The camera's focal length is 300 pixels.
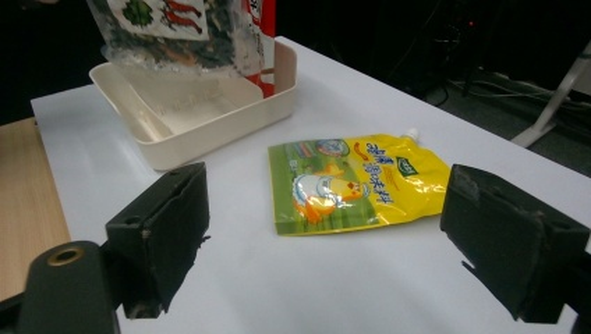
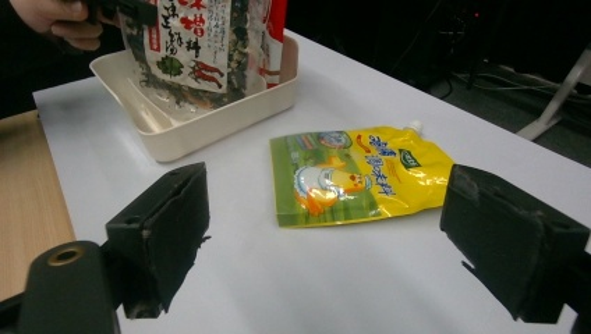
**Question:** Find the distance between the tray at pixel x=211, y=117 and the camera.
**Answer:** 35.2 cm.

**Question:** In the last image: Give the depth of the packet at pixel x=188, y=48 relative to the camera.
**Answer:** Looks like 33.9 cm.

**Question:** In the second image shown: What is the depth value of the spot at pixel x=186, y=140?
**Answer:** I'd say 35.0 cm.

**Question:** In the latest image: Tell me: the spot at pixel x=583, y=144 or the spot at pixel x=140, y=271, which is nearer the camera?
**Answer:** I'd say the spot at pixel x=140, y=271.

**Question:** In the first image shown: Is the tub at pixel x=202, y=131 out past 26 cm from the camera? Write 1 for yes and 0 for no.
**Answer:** 1

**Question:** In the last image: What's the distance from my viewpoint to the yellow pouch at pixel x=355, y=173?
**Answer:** Looks like 31.5 cm.

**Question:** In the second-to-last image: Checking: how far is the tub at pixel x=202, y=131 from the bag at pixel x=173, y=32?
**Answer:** Close to 10.8 cm.

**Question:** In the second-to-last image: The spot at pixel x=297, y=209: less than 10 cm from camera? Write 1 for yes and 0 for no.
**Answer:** 0

